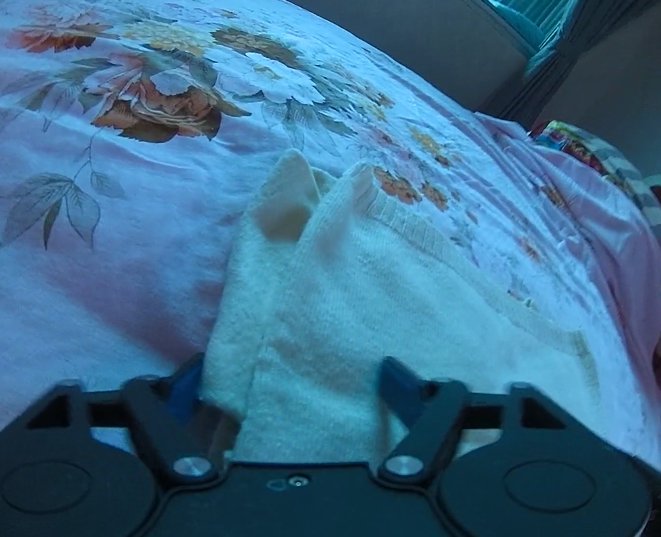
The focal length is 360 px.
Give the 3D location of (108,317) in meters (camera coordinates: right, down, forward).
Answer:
(-0.088, 0.019, 0.123)

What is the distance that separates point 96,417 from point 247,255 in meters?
0.105

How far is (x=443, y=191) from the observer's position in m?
0.390

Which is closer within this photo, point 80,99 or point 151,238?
point 151,238

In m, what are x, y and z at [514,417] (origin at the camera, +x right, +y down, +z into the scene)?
(0.047, 0.037, 0.076)

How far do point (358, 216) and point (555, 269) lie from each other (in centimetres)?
41.7

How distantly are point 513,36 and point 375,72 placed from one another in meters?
1.391

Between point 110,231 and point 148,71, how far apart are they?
0.571ft

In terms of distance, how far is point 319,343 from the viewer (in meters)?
0.147

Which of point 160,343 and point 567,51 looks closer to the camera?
point 160,343

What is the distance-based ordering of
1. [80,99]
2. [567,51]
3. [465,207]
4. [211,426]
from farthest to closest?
[567,51] → [465,207] → [80,99] → [211,426]

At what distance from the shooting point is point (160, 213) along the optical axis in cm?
16.6

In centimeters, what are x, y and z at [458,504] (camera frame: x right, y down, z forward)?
(2.3, 3.9, 4.8)

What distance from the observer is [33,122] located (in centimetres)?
14.8

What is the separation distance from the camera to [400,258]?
0.240 meters

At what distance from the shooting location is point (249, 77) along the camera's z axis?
1.009 ft

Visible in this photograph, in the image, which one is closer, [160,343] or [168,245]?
[160,343]

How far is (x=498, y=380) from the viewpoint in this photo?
0.230m

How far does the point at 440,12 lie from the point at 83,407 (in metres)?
1.857

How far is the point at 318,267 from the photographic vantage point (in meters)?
0.180

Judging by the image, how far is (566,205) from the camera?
0.731 m

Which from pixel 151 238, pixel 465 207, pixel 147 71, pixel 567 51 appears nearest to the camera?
pixel 151 238

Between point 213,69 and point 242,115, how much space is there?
0.080 meters
